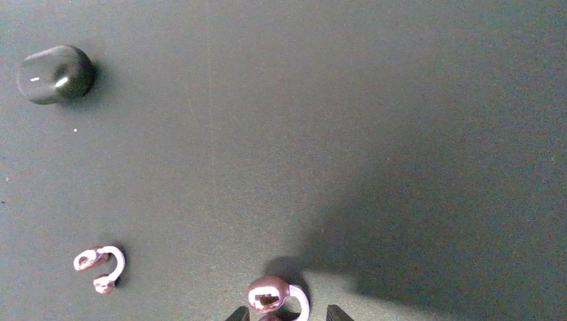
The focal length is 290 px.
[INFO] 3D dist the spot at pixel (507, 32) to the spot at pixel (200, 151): 15.0 cm.
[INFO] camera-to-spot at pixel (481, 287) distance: 10.4 cm.
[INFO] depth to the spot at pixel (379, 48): 13.0 cm.
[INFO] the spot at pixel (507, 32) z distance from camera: 11.1 cm.
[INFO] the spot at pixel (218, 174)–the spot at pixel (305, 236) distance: 5.7 cm.
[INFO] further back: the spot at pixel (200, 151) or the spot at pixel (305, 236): The spot at pixel (200, 151).
